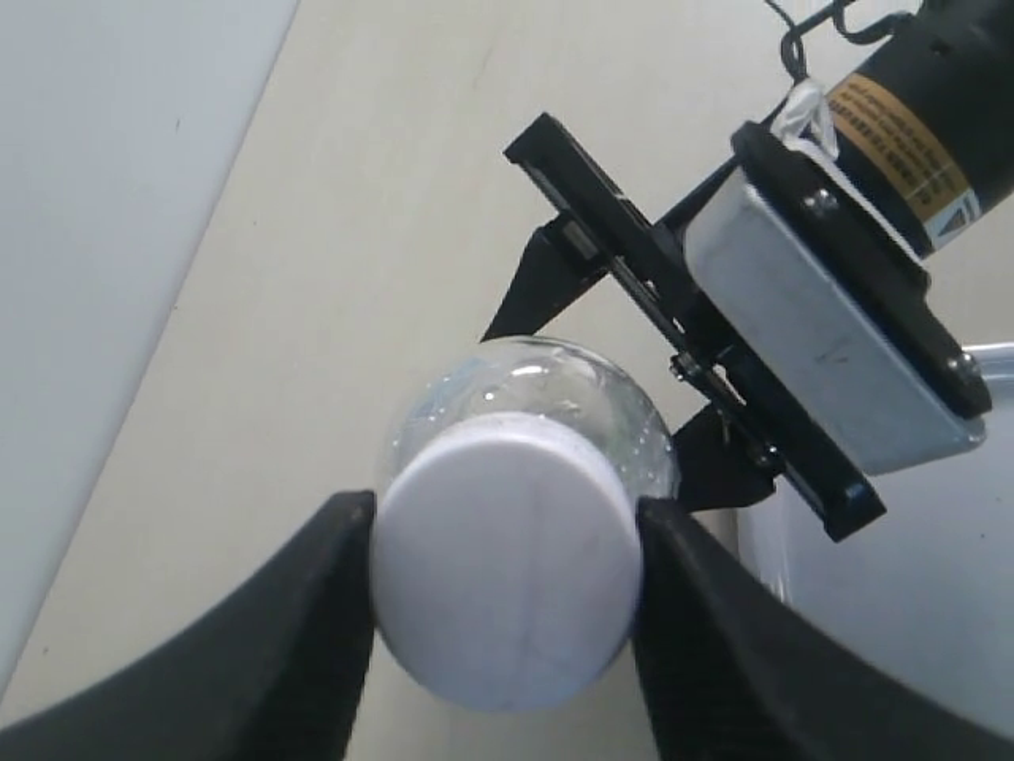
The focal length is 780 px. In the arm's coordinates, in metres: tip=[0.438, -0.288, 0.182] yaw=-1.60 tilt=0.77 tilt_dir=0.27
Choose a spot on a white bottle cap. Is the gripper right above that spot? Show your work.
White bottle cap: at (504, 563)
Where the gripper would land: (652, 612)
Offset right in the image ≈ 0.004 m
Offset up in the image ≈ -0.004 m
Image right, in the arm's axes = (cos(yaw), sin(yaw)) = (cos(-1.60), sin(-1.60)) = (-0.029, -1.000)
Image up, in the arm's axes = (-sin(yaw), cos(yaw)) = (1.000, -0.029)
Move = offset right * image right + offset up * image up = 0.004 * (-0.029, -1.000) + (-0.004) * (1.000, -0.029) = (-0.004, -0.004) m
New position = tip + move = (0.438, -0.288) + (-0.004, -0.004) = (0.434, -0.292) m
Distance to move = sqrt((-0.004)^2 + (-0.004)^2) = 0.006 m
Lined up (within 0.02 m)? 0.006 < 0.02, so yes
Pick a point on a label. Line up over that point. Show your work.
Label: at (875, 119)
Where the gripper would land: (652, 612)
Offset right in the image ≈ 0.080 m
Offset up in the image ≈ 0.119 m
Image right, in the arm's axes = (cos(yaw), sin(yaw)) = (cos(-1.60), sin(-1.60)) = (-0.029, -1.000)
Image up, in the arm's axes = (-sin(yaw), cos(yaw)) = (1.000, -0.029)
Move = offset right * image right + offset up * image up = 0.080 * (-0.029, -1.000) + 0.119 * (1.000, -0.029) = (0.117, -0.083) m
New position = tip + move = (0.438, -0.288) + (0.117, -0.083) = (0.555, -0.371) m
Distance to move = sqrt(0.117^2 + (-0.083)^2) = 0.143 m
Lined up already (within 0.02 m)? 0.143 >= 0.02, so no
